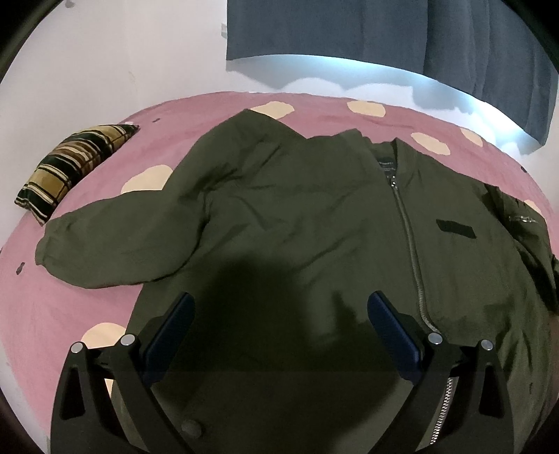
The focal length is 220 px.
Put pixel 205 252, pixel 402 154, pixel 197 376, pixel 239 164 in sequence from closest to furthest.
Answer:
pixel 197 376 → pixel 205 252 → pixel 239 164 → pixel 402 154

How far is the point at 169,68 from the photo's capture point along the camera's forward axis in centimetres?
60.3

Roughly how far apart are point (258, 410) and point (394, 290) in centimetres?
13.5

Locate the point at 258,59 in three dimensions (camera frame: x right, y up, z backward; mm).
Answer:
(-77, 631, -575)

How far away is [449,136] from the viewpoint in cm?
37.8

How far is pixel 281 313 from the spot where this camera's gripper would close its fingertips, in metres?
0.030

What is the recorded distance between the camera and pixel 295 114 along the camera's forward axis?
40.6 cm

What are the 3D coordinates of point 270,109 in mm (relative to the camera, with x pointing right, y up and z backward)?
(-20, 281, -422)

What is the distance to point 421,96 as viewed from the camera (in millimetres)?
534

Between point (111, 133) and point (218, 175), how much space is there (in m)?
0.472

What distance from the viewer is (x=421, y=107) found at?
1.848 feet

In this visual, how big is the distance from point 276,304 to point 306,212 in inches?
3.90

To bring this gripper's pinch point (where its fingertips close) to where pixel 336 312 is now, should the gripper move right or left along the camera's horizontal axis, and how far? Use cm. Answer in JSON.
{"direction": "right", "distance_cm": 4.3}

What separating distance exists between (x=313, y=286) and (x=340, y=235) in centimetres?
5.7

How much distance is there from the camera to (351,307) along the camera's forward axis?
14.9 cm

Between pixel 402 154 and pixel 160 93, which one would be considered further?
pixel 160 93

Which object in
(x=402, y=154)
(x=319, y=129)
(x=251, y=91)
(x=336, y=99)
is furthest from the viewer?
(x=251, y=91)

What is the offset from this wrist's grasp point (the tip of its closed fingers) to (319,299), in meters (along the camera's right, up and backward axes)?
(0.030, -0.014, -0.024)

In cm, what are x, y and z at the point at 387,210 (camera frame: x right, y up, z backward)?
(11.7, 2.6, -21.1)

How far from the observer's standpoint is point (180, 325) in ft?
0.298

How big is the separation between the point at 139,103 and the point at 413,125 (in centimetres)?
111.8

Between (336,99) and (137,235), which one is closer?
(137,235)

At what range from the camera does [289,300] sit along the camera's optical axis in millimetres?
156

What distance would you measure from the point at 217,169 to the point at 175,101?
1.991 ft

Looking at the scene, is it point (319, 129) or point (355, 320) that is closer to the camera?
point (355, 320)

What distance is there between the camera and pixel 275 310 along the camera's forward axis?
15.1 centimetres

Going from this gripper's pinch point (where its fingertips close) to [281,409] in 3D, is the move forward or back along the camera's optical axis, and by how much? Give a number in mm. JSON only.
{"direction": "back", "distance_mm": 30}
